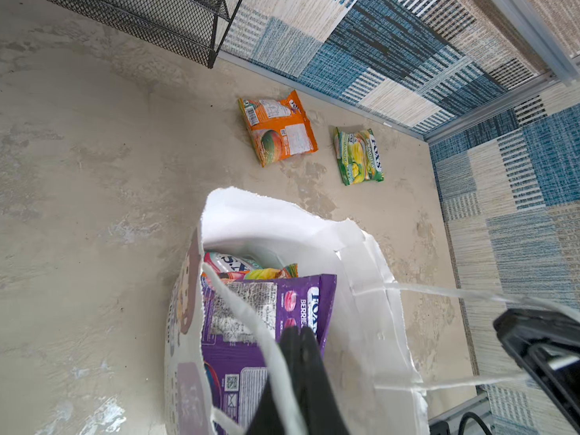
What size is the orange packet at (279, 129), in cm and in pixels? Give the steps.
True size: about 11.7 cm
Edge pixels: (270, 99), (288, 156)
Apparent size = sqrt((288 - 270)^2 + (156 - 99)^2) = 60 px
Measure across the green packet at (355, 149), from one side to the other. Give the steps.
True size: about 11.6 cm
Edge pixels: (352, 133), (363, 181)
Apparent size = sqrt((363 - 352)^2 + (181 - 133)^2) = 49 px
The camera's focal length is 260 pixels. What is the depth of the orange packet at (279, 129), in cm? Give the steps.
Depth = focal length * true size / apparent size = 260 * 11.7 / 60 = 50.7 cm
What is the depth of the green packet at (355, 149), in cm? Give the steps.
Depth = focal length * true size / apparent size = 260 * 11.6 / 49 = 61.6 cm
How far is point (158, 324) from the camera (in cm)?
37.4
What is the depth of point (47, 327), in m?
0.32
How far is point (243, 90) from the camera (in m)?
0.56
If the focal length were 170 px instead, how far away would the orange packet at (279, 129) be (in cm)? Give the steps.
Depth = focal length * true size / apparent size = 170 * 11.7 / 60 = 33.1 cm
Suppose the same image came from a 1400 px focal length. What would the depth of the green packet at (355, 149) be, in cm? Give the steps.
Depth = focal length * true size / apparent size = 1400 * 11.6 / 49 = 331.4 cm
